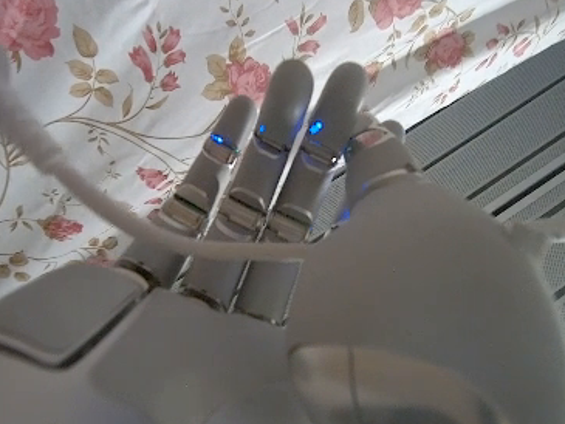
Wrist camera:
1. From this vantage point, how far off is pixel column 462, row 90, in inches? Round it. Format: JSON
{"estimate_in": 24}
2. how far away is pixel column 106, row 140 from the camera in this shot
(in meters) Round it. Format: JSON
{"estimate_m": 0.38}
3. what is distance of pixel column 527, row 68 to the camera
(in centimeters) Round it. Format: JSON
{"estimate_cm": 166}
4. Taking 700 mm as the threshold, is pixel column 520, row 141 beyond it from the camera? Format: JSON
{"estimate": true}
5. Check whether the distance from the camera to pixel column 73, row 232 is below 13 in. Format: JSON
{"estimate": false}
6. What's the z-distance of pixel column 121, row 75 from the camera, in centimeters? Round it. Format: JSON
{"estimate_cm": 35}
